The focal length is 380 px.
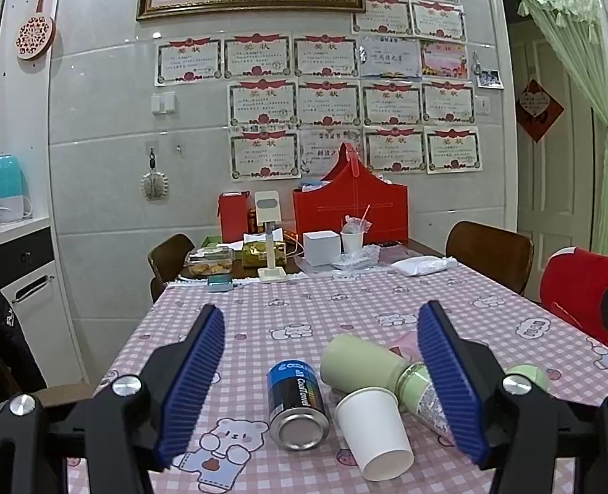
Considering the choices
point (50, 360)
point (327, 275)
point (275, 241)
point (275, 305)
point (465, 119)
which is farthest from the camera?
point (465, 119)

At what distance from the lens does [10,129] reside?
1.292 metres

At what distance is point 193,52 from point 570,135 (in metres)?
2.257

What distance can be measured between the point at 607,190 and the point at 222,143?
2.185 m

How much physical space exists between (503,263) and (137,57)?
157.6 cm

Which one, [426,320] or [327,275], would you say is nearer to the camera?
[426,320]

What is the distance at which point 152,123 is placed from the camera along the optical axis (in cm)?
141.5

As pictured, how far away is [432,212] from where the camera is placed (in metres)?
1.628

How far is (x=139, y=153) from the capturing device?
4.706 feet

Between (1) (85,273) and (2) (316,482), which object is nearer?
(2) (316,482)

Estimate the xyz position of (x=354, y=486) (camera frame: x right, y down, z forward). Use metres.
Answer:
(0.049, 0.250, 0.336)

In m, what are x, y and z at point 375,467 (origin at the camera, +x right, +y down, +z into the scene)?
(0.068, 0.220, 0.328)

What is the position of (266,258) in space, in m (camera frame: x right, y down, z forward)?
(-0.111, 0.034, 1.135)

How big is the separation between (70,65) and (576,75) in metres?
2.550

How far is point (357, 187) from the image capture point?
1.343 metres

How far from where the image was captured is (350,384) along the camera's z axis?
0.474 meters

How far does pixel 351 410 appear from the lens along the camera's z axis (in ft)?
1.260

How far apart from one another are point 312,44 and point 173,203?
87.3cm

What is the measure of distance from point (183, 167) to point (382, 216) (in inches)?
31.95

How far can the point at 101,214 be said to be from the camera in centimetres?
146.6

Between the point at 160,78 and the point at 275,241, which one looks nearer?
the point at 275,241

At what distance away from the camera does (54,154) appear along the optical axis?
1382 mm

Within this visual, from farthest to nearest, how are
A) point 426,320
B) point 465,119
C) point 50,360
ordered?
point 465,119
point 50,360
point 426,320
